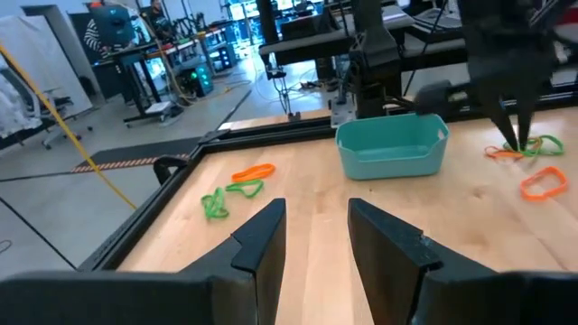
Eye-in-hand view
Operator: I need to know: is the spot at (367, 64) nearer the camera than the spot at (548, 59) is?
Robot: No.
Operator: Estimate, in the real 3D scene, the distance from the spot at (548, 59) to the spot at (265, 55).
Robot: They're about 81.6 cm apart.
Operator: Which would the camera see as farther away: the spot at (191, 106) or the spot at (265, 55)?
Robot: That's the spot at (191, 106).
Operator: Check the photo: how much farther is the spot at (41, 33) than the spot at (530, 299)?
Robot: Around 389.7 cm, I think.
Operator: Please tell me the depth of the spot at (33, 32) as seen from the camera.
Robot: Looks like 385.1 cm.
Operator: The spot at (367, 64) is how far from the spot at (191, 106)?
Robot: Estimated: 419.4 cm.
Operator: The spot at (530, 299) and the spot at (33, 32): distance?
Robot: They're about 544.7 cm apart.
